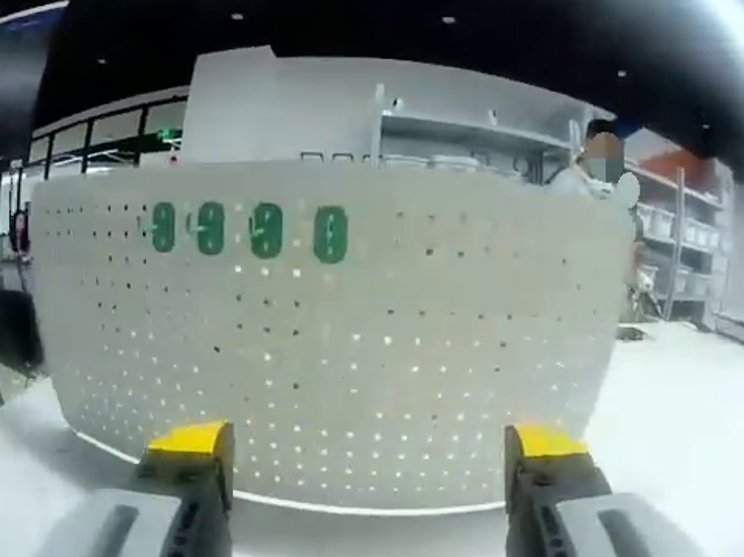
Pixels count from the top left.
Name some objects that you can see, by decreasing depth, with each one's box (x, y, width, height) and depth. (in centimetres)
- gray metal shelf: [371, 110, 201, 75]; 222.8 cm
- white storage bin: [432, 155, 50, 17]; 199.0 cm
- white pegboard: [33, 163, 599, 347]; 26.9 cm

